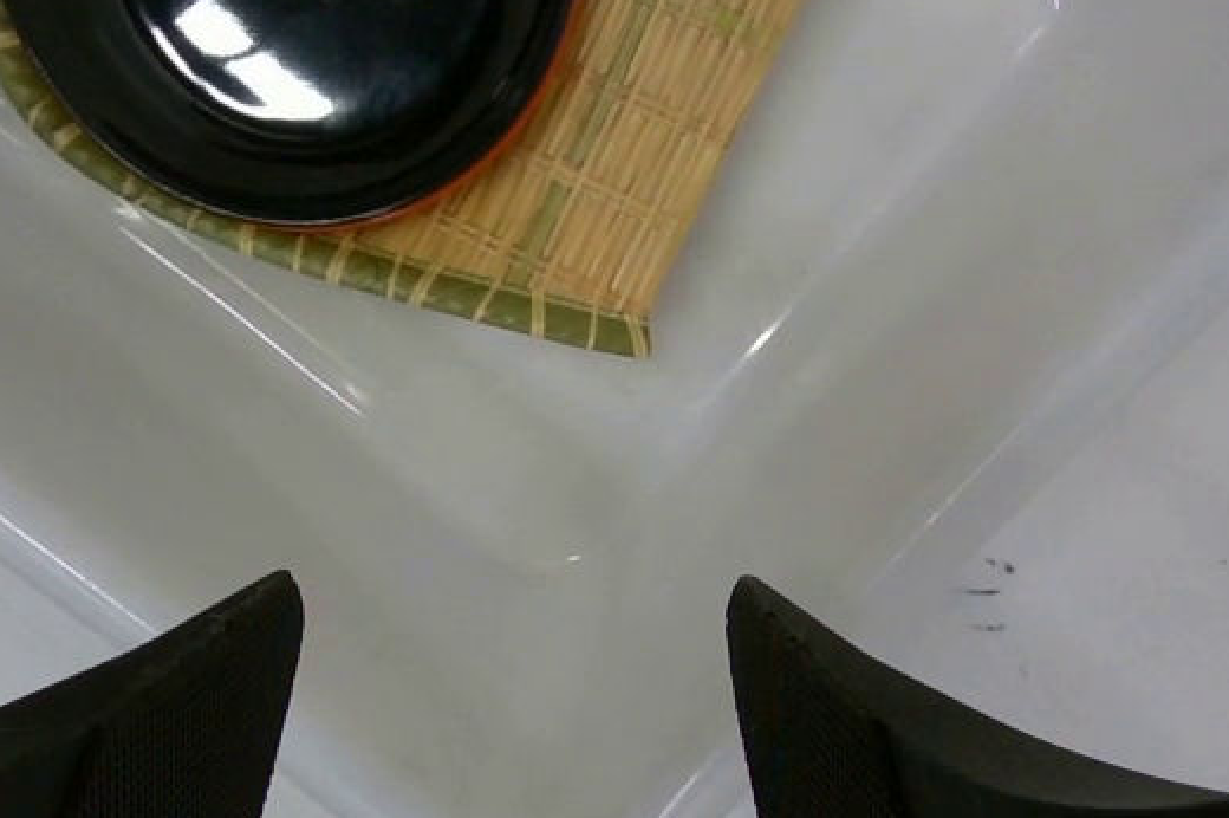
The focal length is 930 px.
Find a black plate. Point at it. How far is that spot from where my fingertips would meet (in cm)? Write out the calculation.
Where the fingertips would meet: at (511, 594), depth: about 14.9 cm
Black plate: at (298, 69), depth: about 24.4 cm
Ahead = object depth - fingertip depth = 24.4 - 14.9 = 9.5 cm
Right of the fingertips: about -6.0 cm
Down from the fingertips: about -12.6 cm
Distance = sqrt(ahead^2 + right^2 + down^2) = sqrt(9.5^2 + (-6.0)^2 + (-12.6)^2) = 16.9 cm
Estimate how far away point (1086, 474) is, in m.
0.30
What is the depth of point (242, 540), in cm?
24.4
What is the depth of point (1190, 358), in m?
0.29
